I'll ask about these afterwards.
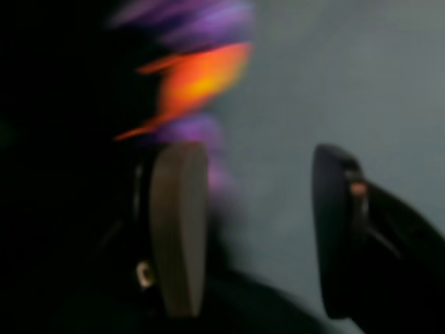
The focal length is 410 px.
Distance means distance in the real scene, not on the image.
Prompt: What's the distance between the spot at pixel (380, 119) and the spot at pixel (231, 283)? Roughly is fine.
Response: About 136 millimeters

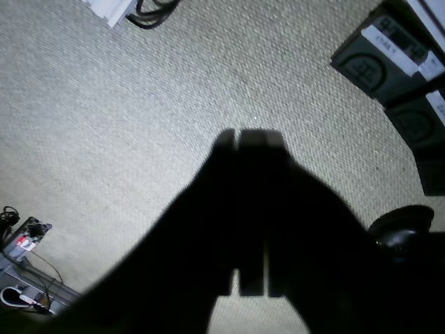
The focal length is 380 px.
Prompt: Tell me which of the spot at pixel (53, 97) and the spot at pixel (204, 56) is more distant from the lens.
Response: The spot at pixel (53, 97)

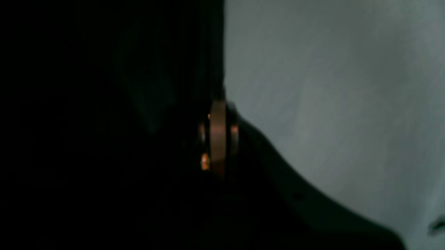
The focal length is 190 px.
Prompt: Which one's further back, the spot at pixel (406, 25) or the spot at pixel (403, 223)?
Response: The spot at pixel (403, 223)

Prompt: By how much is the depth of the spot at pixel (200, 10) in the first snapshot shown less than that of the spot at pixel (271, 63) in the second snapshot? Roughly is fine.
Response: 337 millimeters

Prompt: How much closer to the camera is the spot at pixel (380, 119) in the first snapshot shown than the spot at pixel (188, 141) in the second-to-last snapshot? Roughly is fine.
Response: 545 millimeters

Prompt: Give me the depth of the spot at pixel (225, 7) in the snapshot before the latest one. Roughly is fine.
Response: About 603 millimeters

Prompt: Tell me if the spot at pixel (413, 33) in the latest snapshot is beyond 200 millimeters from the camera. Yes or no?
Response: No

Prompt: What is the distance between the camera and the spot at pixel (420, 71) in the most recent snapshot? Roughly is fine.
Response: About 105 millimeters

